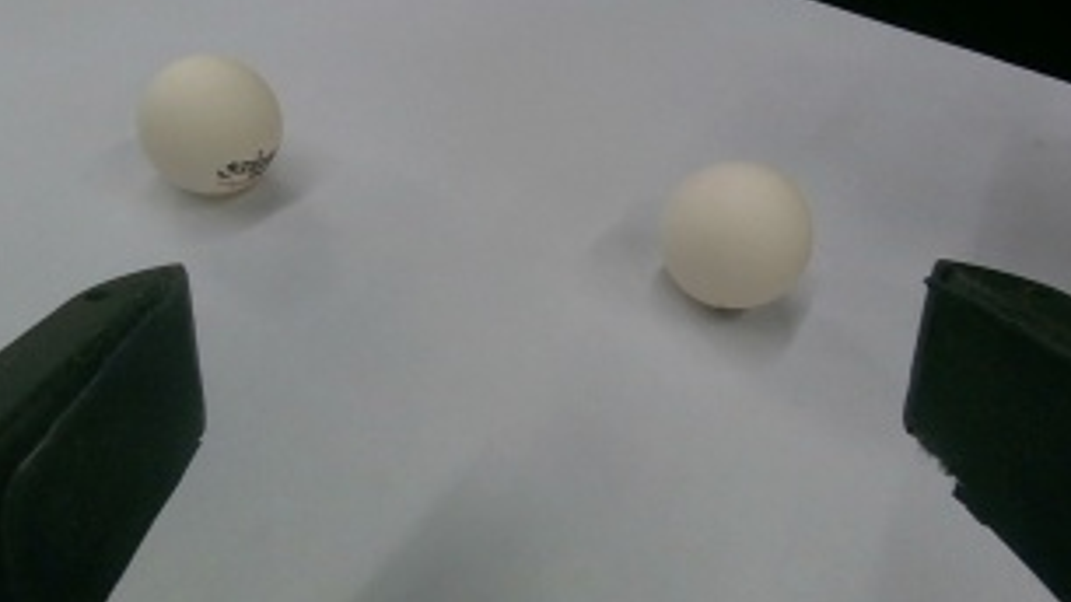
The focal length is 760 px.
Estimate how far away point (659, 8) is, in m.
0.39
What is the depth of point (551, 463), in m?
0.17
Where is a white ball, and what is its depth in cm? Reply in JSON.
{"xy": [211, 110], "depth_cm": 20.5}
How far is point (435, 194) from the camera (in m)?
0.24
